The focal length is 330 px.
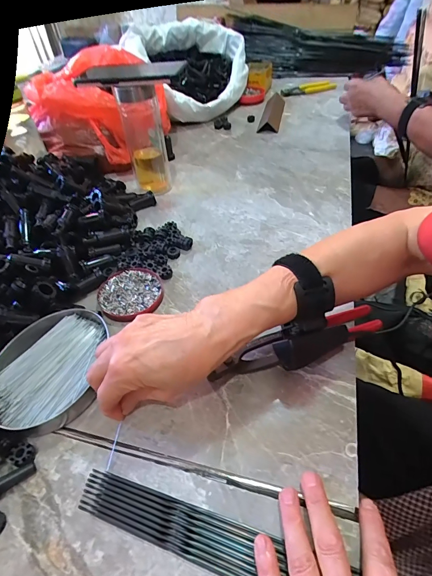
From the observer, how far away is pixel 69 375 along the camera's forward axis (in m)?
0.339

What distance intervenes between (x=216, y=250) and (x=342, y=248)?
22.0 cm

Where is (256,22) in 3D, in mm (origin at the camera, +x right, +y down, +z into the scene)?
(133, -867, 1071)

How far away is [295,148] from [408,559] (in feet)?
2.265

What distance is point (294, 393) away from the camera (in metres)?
0.326

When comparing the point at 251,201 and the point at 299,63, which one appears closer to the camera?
the point at 251,201

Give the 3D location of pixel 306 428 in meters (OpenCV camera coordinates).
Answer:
(0.083, 0.129, 0.302)

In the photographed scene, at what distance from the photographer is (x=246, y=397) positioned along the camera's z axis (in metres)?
0.324

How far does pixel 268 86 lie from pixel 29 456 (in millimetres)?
1049

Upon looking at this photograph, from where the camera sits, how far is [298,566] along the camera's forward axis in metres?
0.220

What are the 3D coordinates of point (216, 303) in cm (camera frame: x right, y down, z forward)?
(0.1, 1.4, 28.8)

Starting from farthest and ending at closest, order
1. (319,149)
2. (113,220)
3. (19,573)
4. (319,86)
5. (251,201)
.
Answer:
(319,86), (319,149), (251,201), (113,220), (19,573)

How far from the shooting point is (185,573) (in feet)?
0.772

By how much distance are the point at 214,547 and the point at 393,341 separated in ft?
1.578

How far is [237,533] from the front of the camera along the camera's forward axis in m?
0.250

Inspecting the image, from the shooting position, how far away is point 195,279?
0.443 metres

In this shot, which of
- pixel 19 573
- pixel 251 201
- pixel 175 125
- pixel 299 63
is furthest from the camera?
pixel 299 63

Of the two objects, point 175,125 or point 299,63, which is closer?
point 175,125

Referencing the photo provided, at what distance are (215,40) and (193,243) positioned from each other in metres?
0.733

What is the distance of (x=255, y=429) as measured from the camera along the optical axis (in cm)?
30.3

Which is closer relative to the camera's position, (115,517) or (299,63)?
(115,517)

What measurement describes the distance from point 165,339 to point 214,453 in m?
0.113

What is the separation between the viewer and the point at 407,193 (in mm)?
814
